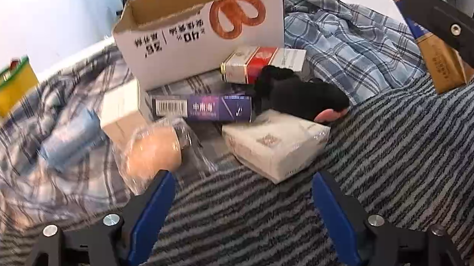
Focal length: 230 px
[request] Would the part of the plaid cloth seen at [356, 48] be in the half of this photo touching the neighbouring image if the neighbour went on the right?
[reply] yes
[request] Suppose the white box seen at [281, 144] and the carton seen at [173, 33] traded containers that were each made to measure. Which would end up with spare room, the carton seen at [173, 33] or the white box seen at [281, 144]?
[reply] the white box
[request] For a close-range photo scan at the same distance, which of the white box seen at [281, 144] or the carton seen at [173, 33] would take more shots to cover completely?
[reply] the carton
